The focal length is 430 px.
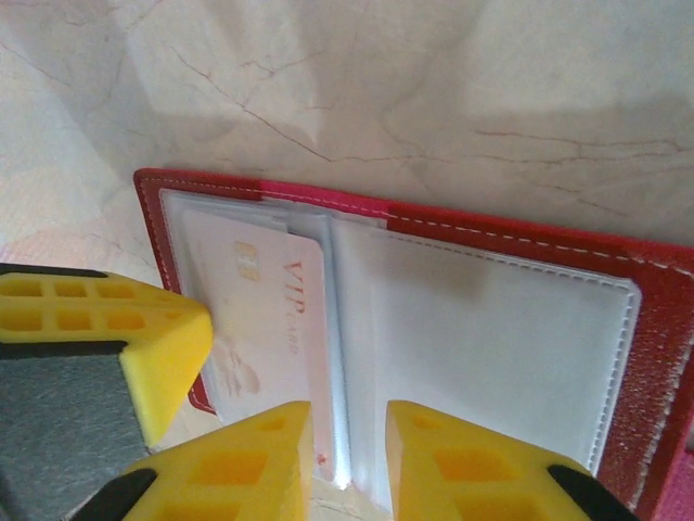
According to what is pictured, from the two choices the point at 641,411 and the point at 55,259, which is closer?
the point at 641,411

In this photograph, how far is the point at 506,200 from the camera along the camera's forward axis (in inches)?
3.18

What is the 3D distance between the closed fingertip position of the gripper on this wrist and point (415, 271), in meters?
0.036

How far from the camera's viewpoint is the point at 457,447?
0.229ft

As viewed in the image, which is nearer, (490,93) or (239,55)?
(490,93)

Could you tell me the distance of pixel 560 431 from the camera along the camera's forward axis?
88 millimetres

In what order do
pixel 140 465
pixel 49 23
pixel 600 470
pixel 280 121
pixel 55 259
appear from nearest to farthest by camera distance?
pixel 140 465 → pixel 600 470 → pixel 280 121 → pixel 49 23 → pixel 55 259

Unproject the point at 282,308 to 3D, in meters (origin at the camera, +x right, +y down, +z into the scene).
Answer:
(-0.017, 0.013, 0.120)

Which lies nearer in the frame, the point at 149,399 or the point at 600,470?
the point at 600,470

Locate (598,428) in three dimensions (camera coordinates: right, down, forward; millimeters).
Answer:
(51, 33, 83)

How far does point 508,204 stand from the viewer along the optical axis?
8.1 centimetres

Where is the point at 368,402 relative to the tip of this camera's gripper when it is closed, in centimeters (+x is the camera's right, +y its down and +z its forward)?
(0.6, 0.4, 2.5)

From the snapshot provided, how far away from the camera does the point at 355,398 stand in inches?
4.74

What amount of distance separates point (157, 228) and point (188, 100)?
1.82 inches

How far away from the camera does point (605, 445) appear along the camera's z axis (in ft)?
0.275

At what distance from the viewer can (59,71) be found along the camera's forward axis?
0.163 metres

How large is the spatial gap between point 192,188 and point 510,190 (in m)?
0.091

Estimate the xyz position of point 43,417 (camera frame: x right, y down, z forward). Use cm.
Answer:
(-7.0, 3.6, 9.8)

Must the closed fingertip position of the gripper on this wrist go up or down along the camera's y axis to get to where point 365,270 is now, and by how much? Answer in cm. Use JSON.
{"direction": "up", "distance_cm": 3.3}

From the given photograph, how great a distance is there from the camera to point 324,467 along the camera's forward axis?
0.138 metres

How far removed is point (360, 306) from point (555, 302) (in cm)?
4.4

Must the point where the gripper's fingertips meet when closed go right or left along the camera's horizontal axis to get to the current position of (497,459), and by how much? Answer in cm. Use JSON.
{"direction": "right", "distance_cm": 2.3}

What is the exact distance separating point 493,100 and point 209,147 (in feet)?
0.277

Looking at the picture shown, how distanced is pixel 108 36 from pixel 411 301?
0.128 metres

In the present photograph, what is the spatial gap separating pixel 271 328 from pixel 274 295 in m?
0.012

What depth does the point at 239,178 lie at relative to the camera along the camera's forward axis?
118 millimetres

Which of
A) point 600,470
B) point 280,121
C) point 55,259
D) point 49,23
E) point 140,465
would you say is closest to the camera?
point 140,465
